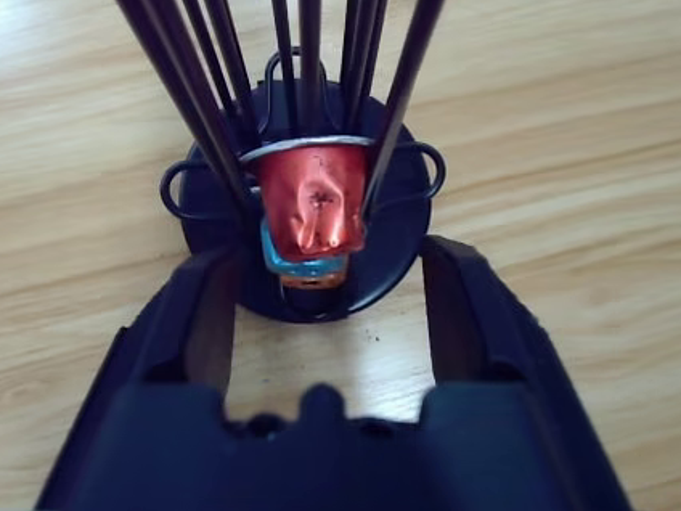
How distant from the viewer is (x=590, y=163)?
0.230 m

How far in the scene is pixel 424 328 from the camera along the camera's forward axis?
0.687 feet

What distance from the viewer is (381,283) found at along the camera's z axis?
0.663 feet

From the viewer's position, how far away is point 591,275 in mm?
219

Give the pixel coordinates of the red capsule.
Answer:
(312, 198)

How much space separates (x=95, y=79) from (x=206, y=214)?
0.089m

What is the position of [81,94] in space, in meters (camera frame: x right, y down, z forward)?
(-0.121, -0.075, 0.220)

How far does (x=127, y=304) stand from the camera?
20.3 centimetres

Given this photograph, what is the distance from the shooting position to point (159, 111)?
8.71 inches

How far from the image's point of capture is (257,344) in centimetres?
20.4

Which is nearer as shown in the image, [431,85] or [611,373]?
[611,373]

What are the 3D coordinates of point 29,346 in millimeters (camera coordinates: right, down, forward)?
(-133, 39, 197)

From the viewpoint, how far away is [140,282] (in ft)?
0.675

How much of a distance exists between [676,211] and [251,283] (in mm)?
198

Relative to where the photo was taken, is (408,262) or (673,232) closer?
(408,262)

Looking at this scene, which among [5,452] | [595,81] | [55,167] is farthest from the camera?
[595,81]

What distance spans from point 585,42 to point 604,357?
15.2cm
